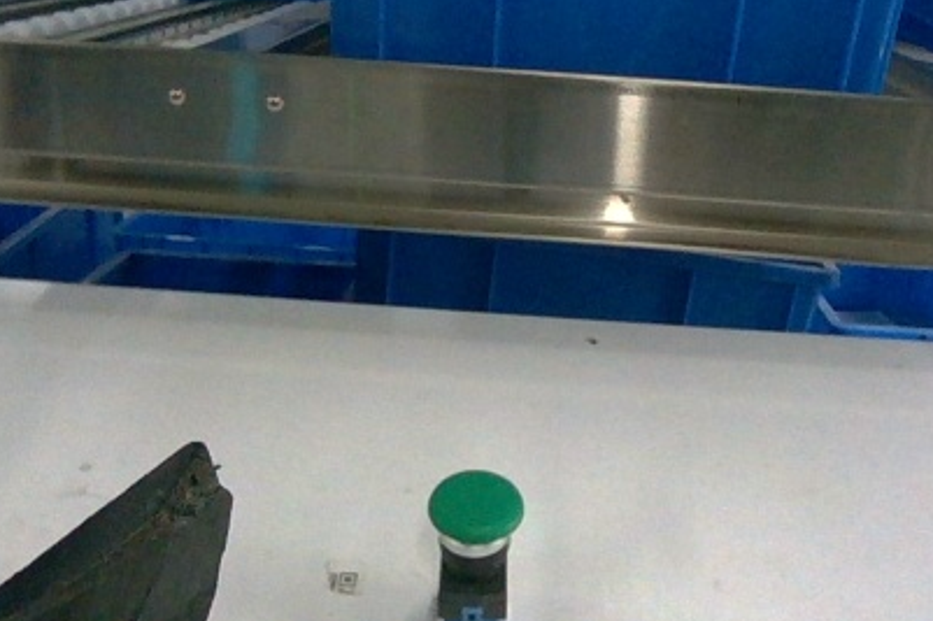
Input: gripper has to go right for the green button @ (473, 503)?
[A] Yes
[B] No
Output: [B]
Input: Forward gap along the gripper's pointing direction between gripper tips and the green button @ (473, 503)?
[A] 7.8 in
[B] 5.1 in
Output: [A]
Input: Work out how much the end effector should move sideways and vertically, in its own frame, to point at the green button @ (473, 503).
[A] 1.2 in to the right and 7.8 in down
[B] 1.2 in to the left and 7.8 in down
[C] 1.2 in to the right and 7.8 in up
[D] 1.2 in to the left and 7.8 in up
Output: [B]
